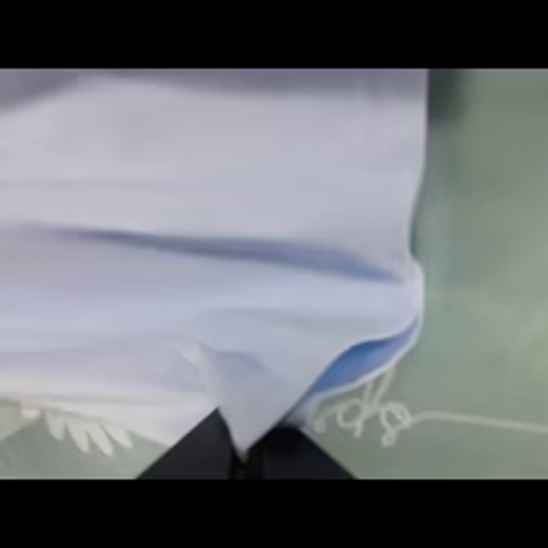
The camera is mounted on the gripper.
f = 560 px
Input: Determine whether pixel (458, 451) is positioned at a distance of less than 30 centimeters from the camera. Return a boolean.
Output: True
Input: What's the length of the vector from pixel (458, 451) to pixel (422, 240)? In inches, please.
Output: Looks like 3.5 inches.
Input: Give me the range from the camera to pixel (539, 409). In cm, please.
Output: Roughly 19.7 centimeters from the viewpoint.
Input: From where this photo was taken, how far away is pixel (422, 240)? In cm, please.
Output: 18.7 centimeters or so.
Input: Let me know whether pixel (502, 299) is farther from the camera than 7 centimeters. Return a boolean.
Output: True
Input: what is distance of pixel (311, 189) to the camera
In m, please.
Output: Maybe 0.190 meters.
